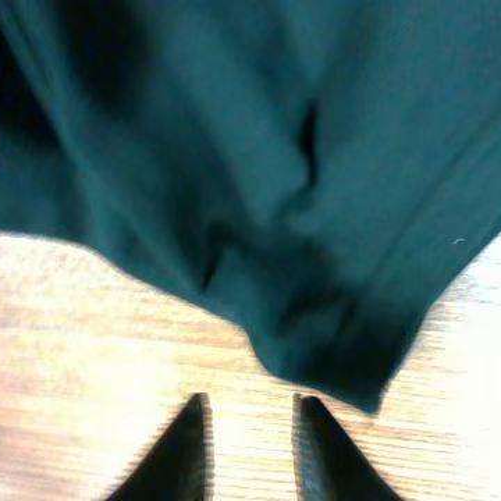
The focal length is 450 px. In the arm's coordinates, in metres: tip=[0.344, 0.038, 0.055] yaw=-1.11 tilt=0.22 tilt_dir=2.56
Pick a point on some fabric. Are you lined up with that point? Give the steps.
Fabric: at (290, 150)
Where the gripper would land: (301, 256)
Error right in the picture ≈ -0.005 m
Error up in the picture ≈ 0.036 m
Picture right, in the arm's axes = (cos(yaw), sin(yaw)) = (cos(-1.11), sin(-1.11)) = (0.445, -0.896)
Picture up, in the arm's axes = (-sin(yaw), cos(yaw)) = (0.896, 0.445)
Move = error right × picture right + error up × picture up = -0.005 × (0.445, -0.896) + 0.036 × (0.896, 0.445) = (0.030, 0.021) m
New position = tip + move = (0.344, 0.038) + (0.030, 0.021) = (0.374, 0.059) m
Length of the move = √(0.030² + 0.021²) = 0.037 m
Lined up (within 0.02 m)? 0.037 ≥ 0.02, so no
